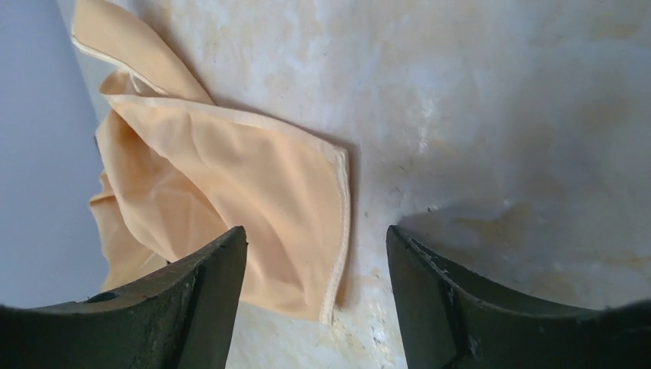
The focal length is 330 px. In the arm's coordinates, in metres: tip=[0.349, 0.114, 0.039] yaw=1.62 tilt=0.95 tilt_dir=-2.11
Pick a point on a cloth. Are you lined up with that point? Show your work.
Cloth: at (213, 168)
Spot straight below the gripper: (357, 215)
Offset right in the image ~ -0.114 m
Offset up in the image ~ -0.001 m
Image right, in the arm's axes = (cos(yaw), sin(yaw)) = (cos(1.62), sin(1.62)) = (-0.049, 0.999)
Image up, in the arm's axes = (-sin(yaw), cos(yaw)) = (-0.999, -0.049)
Move = offset right * image right + offset up * image up = -0.114 * (-0.049, 0.999) + (-0.001) * (-0.999, -0.049) = (0.007, -0.114) m
Goal = tip + move = (0.349, 0.114) + (0.007, -0.114) = (0.356, 0.000) m
Length of the move = sqrt(0.007**2 + (-0.114)**2) = 0.114 m
Lined up (within 0.02 m)? 0.114 >= 0.02, so no
